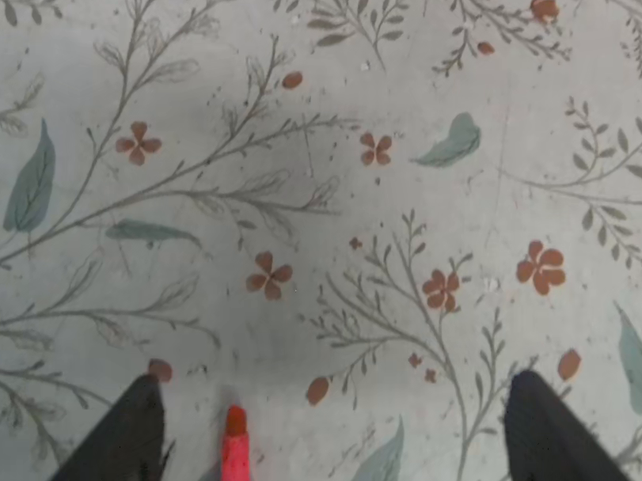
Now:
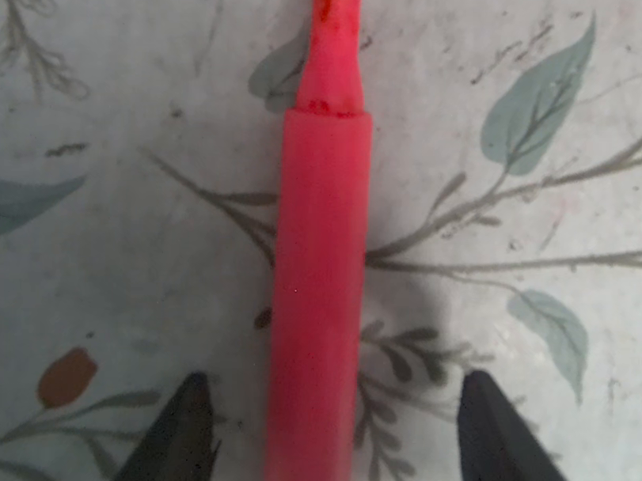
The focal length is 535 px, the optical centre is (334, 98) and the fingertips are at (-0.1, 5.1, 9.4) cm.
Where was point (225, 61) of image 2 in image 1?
out of view
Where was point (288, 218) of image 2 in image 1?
out of view
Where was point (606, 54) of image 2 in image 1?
[413, 443]
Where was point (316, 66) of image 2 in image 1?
out of view
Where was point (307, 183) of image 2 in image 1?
out of view
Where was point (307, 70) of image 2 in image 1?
out of view
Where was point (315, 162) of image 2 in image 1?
out of view
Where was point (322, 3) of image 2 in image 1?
[226, 448]
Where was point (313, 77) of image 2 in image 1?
out of view
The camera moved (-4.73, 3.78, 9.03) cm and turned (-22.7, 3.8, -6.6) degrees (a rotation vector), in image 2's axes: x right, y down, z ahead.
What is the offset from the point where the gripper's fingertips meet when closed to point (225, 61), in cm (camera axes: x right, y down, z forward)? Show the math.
Same point in image 1: out of view, so can't triangulate
Depth by eye ≈ 9.2 cm
Right of the camera = (x - centre x) * depth / focal length = (225 - 334) * 9.2 / 535 = -1.9 cm
Down from the camera = (y - centre y) * depth / focal length = (61 - 98) * 9.2 / 535 = -0.6 cm
Offset = (right, down, depth) - fingertips = (-1.9, -0.6, 9.2) - (-0.1, 5.1, 9.4) = (-1.8, -5.7, -0.2) cm
If I closed now, would that point be between the fingertips? no
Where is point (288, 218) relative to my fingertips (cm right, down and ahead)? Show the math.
Same point in image 1: out of view, so can't triangulate
Depth by eye ≈ 8.6 cm
Right of the camera = (x - centre x) * depth / focal length = (288 - 334) * 8.6 / 535 = -0.7 cm
Down from the camera = (y - centre y) * depth / focal length = (218 - 98) * 8.6 / 535 = 1.9 cm
Offset = (right, down, depth) - fingertips = (-0.7, 1.9, 8.6) - (-0.1, 5.1, 9.4) = (-0.6, -3.2, -0.8) cm
If I closed now, would that point be between the fingertips? no
